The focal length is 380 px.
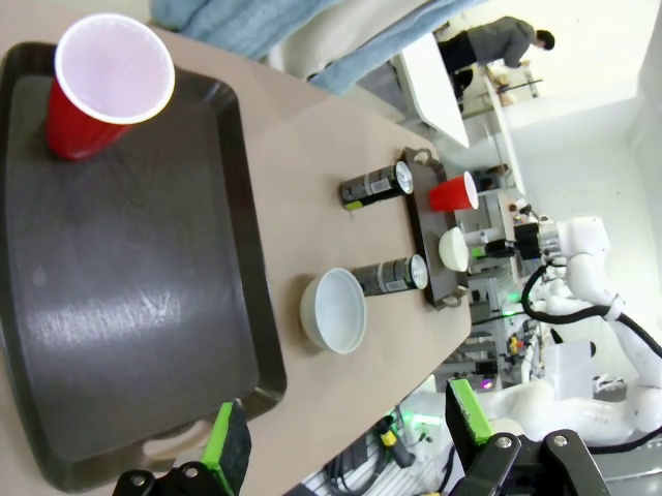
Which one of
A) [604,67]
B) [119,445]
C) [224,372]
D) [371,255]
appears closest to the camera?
[119,445]

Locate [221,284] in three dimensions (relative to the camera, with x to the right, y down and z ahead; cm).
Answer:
(-11.0, 3.1, 40.0)

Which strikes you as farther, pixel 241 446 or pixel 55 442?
pixel 55 442

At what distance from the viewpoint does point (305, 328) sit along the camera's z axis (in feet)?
1.518

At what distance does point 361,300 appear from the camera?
517 millimetres

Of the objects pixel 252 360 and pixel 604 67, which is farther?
pixel 604 67

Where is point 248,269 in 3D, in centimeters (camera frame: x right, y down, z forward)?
(-8.4, 1.5, 41.9)

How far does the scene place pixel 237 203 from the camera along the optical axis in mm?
420

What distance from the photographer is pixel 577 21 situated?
2675 millimetres

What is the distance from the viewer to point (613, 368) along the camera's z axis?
3.090 meters

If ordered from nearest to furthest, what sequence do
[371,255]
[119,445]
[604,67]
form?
[119,445], [371,255], [604,67]

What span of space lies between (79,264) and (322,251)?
335mm

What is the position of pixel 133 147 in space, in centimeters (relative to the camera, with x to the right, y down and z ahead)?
(-18.7, -10.8, 33.0)

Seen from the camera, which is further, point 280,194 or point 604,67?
point 604,67

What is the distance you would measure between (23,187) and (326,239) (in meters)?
0.405

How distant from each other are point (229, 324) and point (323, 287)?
0.449 feet

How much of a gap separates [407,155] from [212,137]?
0.514 metres

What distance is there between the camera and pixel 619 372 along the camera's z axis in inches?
120.37

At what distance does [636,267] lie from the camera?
3.114 meters

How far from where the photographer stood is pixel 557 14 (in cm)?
277.5

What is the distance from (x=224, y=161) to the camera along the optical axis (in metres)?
0.421

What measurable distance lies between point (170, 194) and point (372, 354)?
40.7 centimetres

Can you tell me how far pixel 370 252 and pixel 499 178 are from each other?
3.029m
